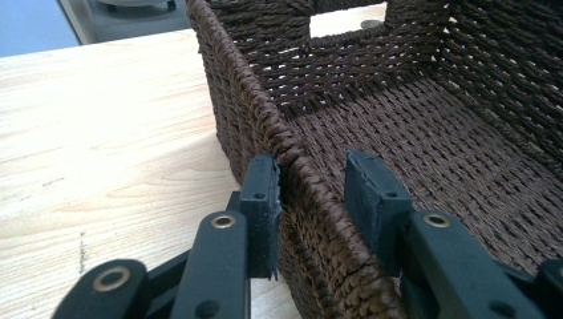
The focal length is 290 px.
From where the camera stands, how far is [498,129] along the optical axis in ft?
0.87

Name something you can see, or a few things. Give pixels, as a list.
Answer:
- basket (235,118)

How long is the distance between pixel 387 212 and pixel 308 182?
0.88 inches

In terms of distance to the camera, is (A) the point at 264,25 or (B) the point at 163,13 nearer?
(A) the point at 264,25

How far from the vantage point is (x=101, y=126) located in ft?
0.85

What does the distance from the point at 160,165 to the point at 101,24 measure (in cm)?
174.7

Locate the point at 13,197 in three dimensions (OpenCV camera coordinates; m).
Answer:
(-0.196, 0.028, 0.209)

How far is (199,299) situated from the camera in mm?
49

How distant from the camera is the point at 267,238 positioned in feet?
0.25

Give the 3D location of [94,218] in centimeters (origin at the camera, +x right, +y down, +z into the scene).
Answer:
(-13.2, 4.2, 20.2)

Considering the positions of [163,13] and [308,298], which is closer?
[308,298]

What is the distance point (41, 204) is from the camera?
0.21 meters

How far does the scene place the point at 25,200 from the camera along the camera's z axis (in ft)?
0.68

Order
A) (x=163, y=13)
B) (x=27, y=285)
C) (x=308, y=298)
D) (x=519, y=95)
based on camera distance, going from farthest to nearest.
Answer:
(x=163, y=13)
(x=519, y=95)
(x=27, y=285)
(x=308, y=298)

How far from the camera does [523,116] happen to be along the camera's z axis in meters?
0.25

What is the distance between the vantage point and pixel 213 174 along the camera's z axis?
9.17 inches

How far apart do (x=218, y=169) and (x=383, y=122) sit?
155 mm

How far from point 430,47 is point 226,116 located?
0.24 m
